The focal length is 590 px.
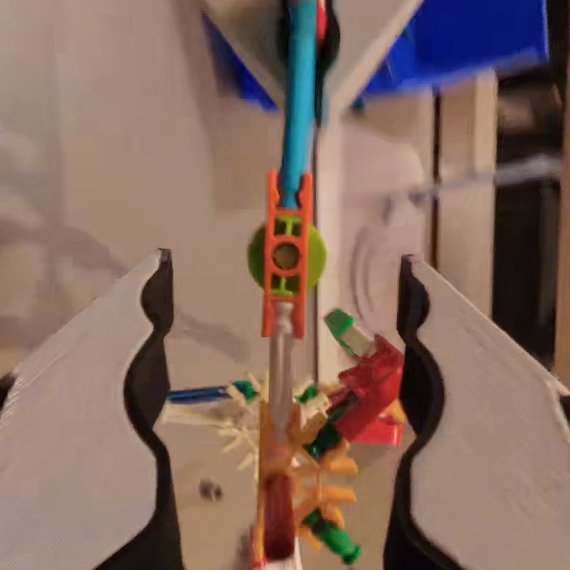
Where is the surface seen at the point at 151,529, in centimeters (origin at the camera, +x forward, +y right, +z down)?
(6.9, -1.6, 2.9)

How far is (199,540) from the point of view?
31.8cm

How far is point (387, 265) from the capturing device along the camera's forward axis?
0.471m

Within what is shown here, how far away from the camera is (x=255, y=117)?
360 mm

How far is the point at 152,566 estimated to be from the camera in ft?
0.224

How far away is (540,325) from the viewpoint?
4.793 feet

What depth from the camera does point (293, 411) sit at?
136mm

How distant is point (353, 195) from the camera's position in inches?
17.50

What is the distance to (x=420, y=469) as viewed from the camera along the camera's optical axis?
7.7 centimetres

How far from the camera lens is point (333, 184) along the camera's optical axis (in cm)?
42.2
